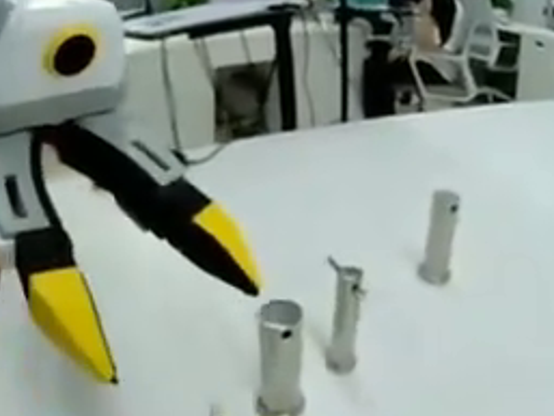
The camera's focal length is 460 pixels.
Operator: Please tell me the depth of the point at (x=39, y=151) as seen from the camera. Use centimetres.
Robot: 20.0 centimetres.
Operator: is the point at (x=550, y=22) further away than 300 centimetres from cam
Answer yes or no.
Robot: Yes.
Operator: Between the point at (x=550, y=22) and the point at (x=171, y=289), how far is it, in centimetres?
Robot: 556.1 centimetres.
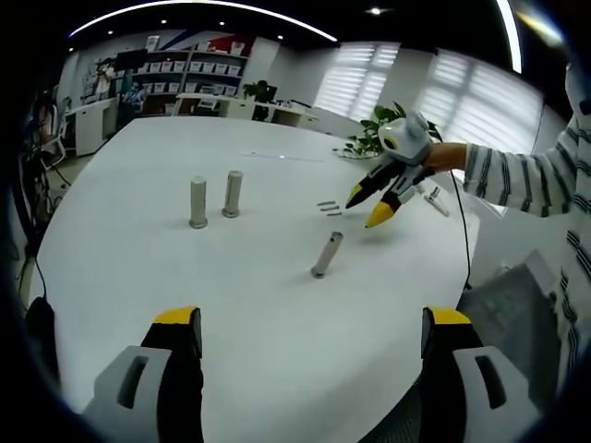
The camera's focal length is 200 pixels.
Operator: Please tell me the depth of the lone pin @ (x=325, y=255) as seen from the camera. Use centimetres.
Robot: 21.7 centimetres.
Operator: is the point at (x=204, y=197) further away than 10 centimetres from cam
Answer yes or no.
Robot: Yes.
Operator: Between the point at (x=287, y=218) and the lone pin @ (x=325, y=255), how far is it, in centimetres?
Robot: 11.9 centimetres.
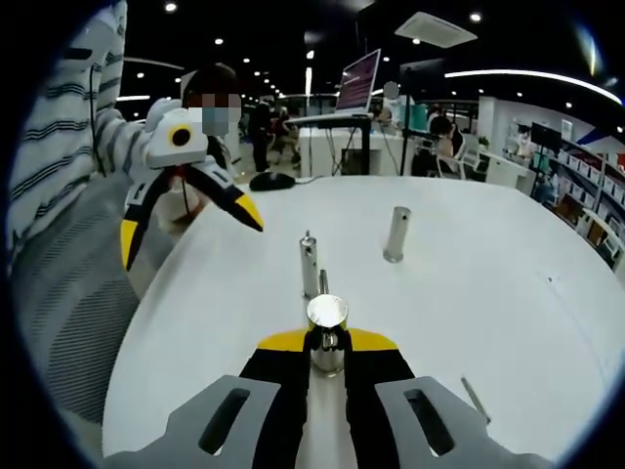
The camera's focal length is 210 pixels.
Operator: Please tell me the depth of the point at (x=346, y=122) as seen from the camera. Use centimetres.
Robot: 59.6 centimetres.
Operator: is the point at (x=442, y=203) further away than 30 centimetres from cam
Answer yes or no.
Robot: Yes.
Operator: Between the point at (x=442, y=203) and the gripped pin @ (x=326, y=322), how far is it, in centimetres?
Robot: 42.2 centimetres.
